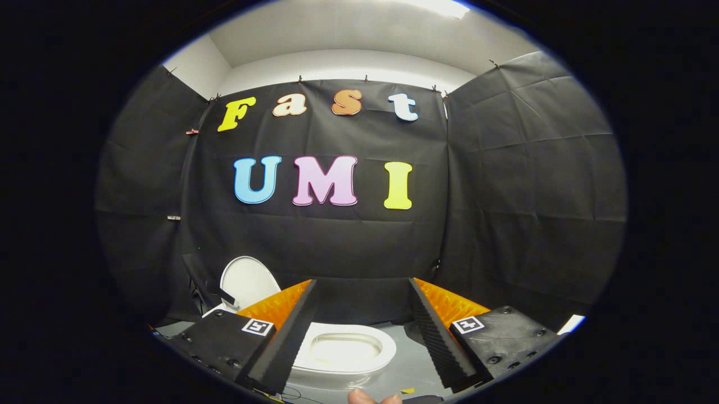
Tell me how far it is between the wall @ column 337, row 247 and the surface at column 384, row 203. About 0.399 m, straight-line.
Estimate the distance from the camera to the surface at column 286, row 156. That's 1.007 m.
Given 2 m, is the wall @ column 337, row 247 nearer the camera than that? Answer yes or no. Yes
How much distance separates the camera from the surface at column 384, row 203? About 1.032 m.
For this image, determine the depth of the surface at column 337, row 125. It's about 1.031 m away.
For this image, determine the depth of the surface at column 466, row 133. About 0.900 m from the camera.
